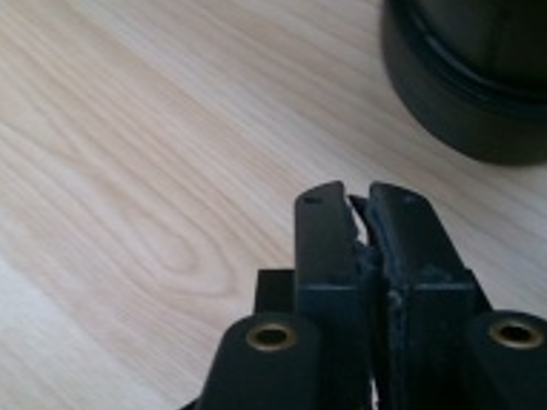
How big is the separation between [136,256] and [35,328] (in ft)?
0.12

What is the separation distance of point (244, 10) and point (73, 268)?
98 millimetres

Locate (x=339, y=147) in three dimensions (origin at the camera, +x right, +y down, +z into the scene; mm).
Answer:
(20, -17, 186)

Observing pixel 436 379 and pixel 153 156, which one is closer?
pixel 436 379

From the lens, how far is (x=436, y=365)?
0.08 m

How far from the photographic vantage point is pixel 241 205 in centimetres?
18.8

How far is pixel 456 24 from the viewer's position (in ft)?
0.45

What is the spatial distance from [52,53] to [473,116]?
0.14m

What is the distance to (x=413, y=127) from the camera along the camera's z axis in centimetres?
18.2

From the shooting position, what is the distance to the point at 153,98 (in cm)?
20.1

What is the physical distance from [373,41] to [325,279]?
0.13 m

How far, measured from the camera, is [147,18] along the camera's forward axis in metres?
0.21

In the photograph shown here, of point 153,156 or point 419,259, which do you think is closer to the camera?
point 419,259

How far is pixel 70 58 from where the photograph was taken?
210 mm

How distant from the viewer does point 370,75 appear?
18.8cm

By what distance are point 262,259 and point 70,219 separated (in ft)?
0.21

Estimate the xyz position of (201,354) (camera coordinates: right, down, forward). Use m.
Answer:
(-0.020, 0.043, 0.181)

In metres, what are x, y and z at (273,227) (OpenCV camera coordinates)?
(0.000, 0.007, 0.185)

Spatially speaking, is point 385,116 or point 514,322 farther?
point 385,116

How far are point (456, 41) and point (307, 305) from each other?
0.09 metres

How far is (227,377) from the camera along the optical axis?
6.5 centimetres
